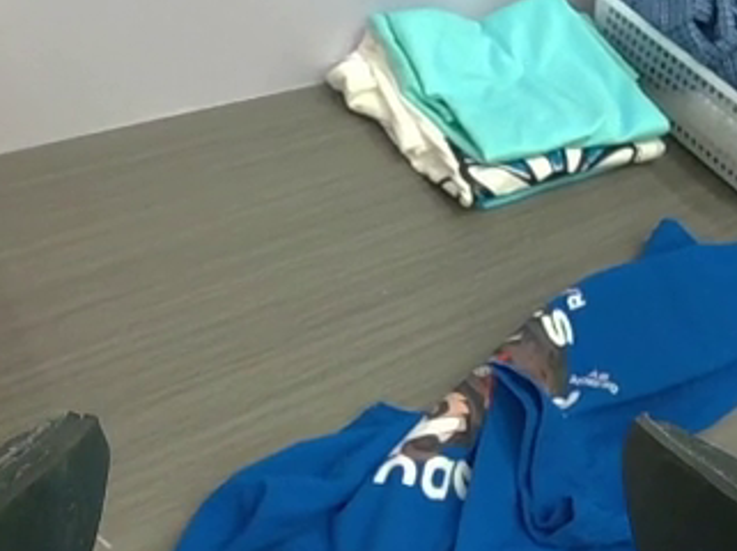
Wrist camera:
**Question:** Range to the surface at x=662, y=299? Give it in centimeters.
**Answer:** 72.2 cm

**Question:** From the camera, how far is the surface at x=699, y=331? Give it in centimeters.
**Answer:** 71.9 cm

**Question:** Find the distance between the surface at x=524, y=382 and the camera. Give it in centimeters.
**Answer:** 60.9 cm

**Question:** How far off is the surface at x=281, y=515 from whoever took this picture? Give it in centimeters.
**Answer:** 53.2 cm

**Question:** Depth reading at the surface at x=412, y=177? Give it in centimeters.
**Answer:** 82.9 cm

